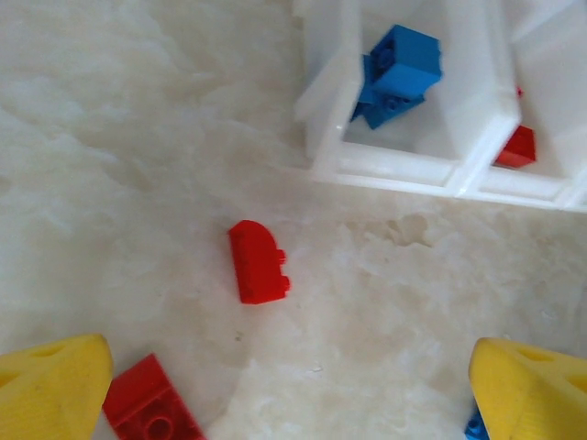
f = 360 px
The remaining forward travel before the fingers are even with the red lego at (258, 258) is 10.5 centimeters.
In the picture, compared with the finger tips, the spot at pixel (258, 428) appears lower.
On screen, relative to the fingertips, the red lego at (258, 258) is higher.
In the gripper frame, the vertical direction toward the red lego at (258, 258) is down.
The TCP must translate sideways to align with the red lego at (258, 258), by 1.8 centimeters to the left.
